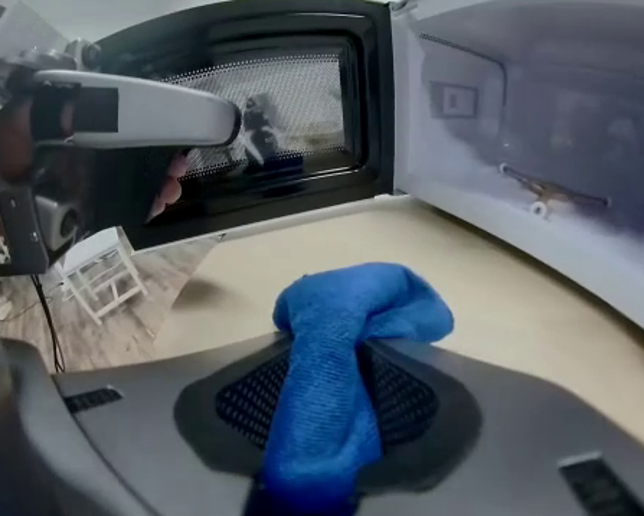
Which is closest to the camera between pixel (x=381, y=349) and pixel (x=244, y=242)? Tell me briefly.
Closer: pixel (x=381, y=349)
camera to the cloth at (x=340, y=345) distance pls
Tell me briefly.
It's roughly 9.2 cm from the lens.
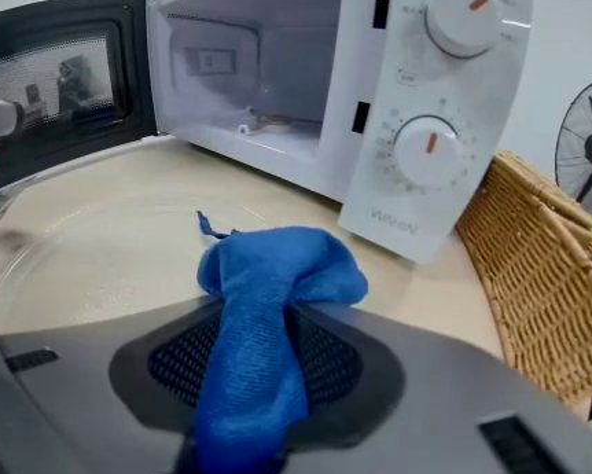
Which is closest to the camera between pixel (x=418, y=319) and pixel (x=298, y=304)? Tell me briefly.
Closer: pixel (x=298, y=304)
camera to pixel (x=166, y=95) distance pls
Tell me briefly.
It's roughly 24.2 cm from the lens.
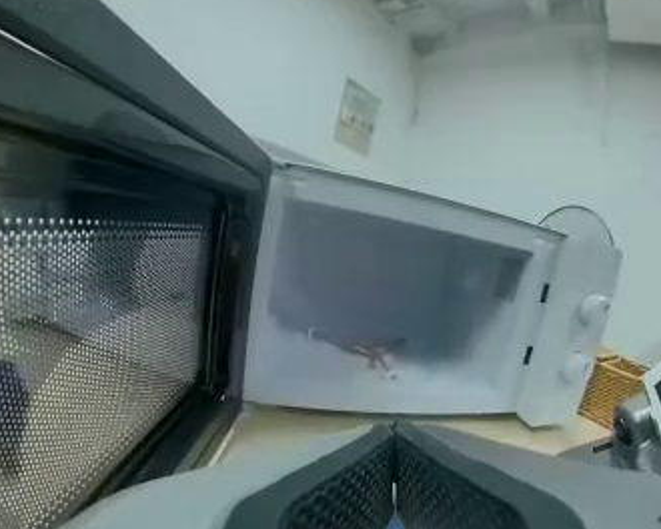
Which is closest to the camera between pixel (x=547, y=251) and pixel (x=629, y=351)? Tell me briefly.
Closer: pixel (x=547, y=251)
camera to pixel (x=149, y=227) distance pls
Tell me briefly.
It's roughly 13.6 cm from the lens.
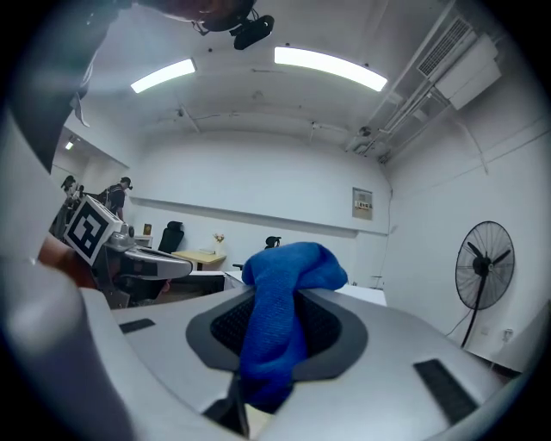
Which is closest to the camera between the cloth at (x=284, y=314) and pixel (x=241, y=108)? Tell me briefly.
Closer: the cloth at (x=284, y=314)
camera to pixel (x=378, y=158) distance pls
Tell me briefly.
It's roughly 218.3 cm from the lens.
